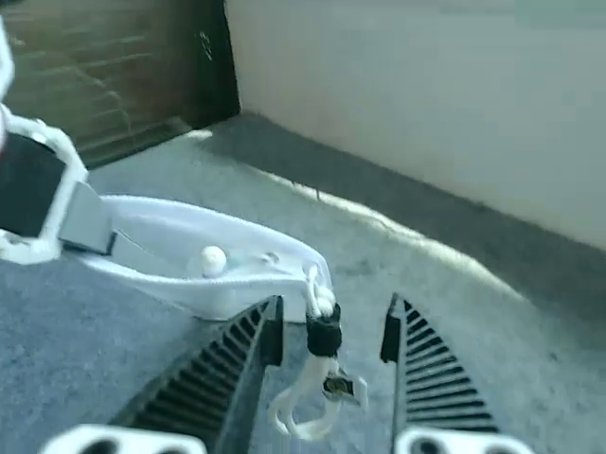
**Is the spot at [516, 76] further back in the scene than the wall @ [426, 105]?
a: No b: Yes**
a

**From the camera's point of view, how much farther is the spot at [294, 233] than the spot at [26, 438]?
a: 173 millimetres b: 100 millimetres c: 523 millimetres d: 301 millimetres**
a

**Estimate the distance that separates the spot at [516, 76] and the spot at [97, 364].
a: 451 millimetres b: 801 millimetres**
a

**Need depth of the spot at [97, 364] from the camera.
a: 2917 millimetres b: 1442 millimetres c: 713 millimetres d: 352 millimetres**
d

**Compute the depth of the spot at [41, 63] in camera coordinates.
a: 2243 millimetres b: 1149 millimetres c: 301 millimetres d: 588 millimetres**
d

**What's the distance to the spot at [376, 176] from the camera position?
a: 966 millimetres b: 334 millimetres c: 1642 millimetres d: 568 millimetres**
d

